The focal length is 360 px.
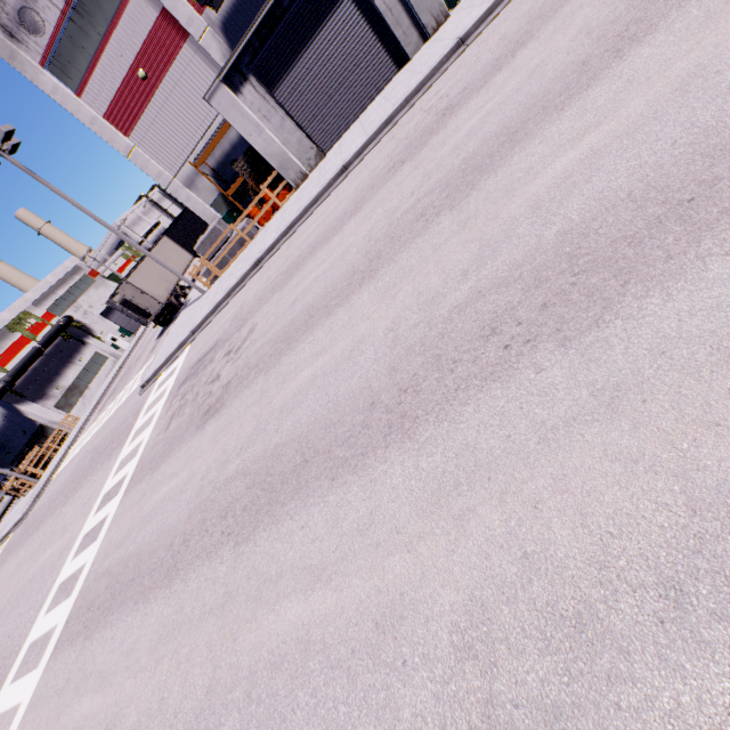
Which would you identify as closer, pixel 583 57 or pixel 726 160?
pixel 726 160

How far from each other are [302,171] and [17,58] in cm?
1742

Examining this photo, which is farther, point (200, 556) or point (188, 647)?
point (200, 556)

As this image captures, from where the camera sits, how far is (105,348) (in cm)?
4362

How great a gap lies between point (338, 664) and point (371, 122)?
15679 millimetres

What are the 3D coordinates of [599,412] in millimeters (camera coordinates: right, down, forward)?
(1775, 358, 2764)

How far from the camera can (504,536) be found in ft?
9.05

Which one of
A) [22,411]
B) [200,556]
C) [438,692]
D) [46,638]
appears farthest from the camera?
[22,411]

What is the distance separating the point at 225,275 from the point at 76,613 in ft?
48.6

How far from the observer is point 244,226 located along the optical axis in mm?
18516

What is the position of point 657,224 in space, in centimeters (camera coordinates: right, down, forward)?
(263, -127, 328)

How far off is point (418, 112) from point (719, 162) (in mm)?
9748

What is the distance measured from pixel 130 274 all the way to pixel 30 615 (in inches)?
788

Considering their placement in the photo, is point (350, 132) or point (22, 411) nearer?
point (350, 132)

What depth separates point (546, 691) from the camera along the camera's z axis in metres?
2.13

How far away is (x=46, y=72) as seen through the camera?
19.9m

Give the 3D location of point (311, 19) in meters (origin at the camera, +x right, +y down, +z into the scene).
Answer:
(-2.04, -13.28, 14.05)

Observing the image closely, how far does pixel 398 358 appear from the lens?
4.92 m

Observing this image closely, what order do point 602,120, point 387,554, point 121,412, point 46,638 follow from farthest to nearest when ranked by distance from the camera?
1. point 121,412
2. point 46,638
3. point 602,120
4. point 387,554

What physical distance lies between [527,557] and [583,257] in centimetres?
287

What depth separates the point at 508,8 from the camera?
33.3 feet

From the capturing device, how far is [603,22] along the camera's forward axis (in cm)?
595

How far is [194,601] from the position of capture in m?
5.20
